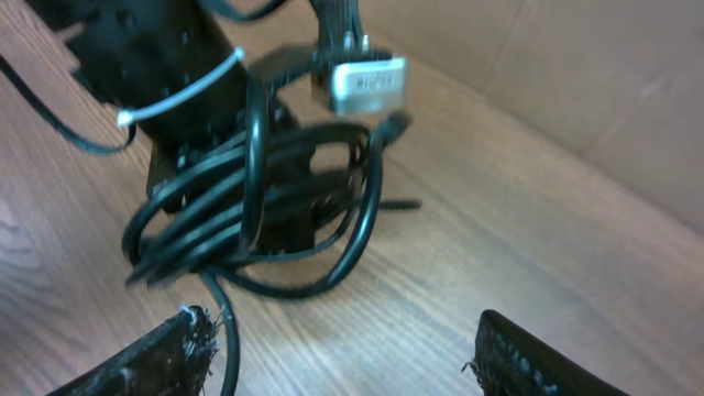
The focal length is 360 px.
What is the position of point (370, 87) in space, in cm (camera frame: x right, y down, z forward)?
(1.0, -5.1, 16.8)

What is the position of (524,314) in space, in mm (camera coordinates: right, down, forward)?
(174, 117, 353)

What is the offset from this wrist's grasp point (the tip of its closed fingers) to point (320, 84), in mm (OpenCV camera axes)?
(-14, -89, 79)

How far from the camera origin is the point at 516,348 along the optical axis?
0.075 m

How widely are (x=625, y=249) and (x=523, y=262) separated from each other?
11.5 centimetres

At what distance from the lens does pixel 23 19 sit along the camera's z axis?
0.593m

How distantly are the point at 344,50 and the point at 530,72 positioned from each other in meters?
0.336

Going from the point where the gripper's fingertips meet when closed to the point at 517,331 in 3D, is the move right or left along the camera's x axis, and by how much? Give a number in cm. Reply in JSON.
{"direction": "right", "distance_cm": 3.8}

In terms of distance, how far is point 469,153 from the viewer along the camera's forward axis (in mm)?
445

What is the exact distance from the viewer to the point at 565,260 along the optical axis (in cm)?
37.7

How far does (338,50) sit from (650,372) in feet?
1.303

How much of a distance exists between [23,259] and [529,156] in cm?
59.9

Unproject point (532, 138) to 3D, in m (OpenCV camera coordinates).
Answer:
(0.235, -0.074, 0.454)

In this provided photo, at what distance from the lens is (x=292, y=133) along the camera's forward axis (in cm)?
14.8

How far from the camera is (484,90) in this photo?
482 mm

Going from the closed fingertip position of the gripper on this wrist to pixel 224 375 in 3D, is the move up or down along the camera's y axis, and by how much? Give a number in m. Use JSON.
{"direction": "down", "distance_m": 0.129}

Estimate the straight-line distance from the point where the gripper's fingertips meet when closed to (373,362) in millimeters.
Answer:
271

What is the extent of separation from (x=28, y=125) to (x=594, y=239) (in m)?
0.728

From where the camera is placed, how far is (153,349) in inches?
2.67

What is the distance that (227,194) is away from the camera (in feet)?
0.464

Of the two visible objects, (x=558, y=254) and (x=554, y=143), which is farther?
(x=554, y=143)

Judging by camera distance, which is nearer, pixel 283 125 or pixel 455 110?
pixel 283 125

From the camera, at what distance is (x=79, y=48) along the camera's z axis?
129mm

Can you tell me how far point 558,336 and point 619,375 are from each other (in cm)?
5.8

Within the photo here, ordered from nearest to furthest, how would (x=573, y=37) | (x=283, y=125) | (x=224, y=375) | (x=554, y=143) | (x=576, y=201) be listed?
(x=283, y=125) → (x=224, y=375) → (x=573, y=37) → (x=576, y=201) → (x=554, y=143)

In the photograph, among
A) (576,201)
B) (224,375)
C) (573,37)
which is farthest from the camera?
(576,201)

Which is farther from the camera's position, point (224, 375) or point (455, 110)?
point (455, 110)
